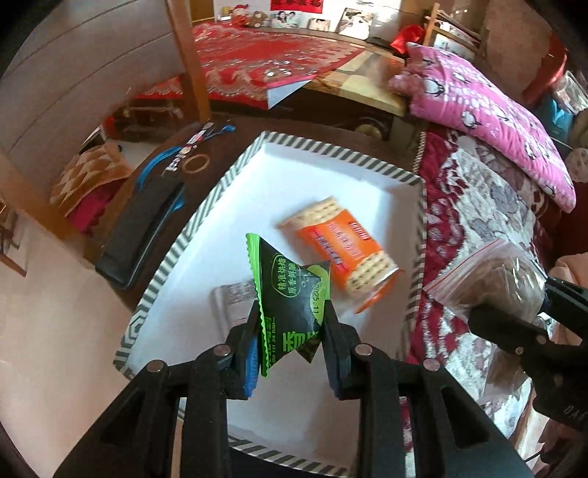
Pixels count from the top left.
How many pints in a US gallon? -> There are 8 US pints in a US gallon.
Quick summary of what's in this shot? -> A robot gripper is holding a small packet over a white container with striped edges, in a cluttered room with patterned fabrics and a pink pillow.
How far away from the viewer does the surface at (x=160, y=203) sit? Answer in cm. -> 25.1
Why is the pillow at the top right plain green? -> It's not, it's pink and patterned.
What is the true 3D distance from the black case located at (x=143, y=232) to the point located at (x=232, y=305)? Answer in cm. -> 14.7
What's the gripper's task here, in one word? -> Picking
